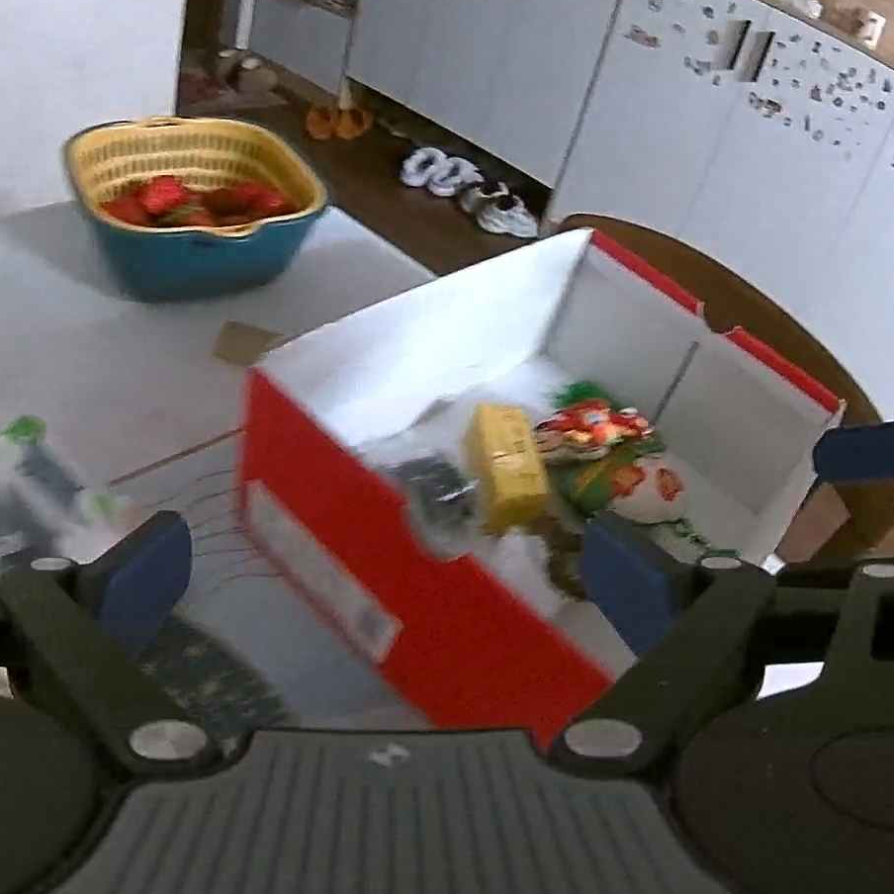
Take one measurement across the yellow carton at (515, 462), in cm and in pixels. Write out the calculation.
True size ≈ 4.0 cm
Edges: (473, 473), (540, 457)
Size in pixels = √((540 - 473)² + (473 - 457)²) = 69 px
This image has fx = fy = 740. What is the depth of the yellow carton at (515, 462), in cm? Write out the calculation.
Distance = focal length × true size / size in pixels = 740 × 4.0 / 69 = 42.9 cm
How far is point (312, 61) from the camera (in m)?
2.837
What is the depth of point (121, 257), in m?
0.454
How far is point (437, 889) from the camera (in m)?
0.042
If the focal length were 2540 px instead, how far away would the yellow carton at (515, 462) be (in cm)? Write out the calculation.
Distance = focal length × true size / size in pixels = 2540 × 4.0 / 69 = 147.2 cm
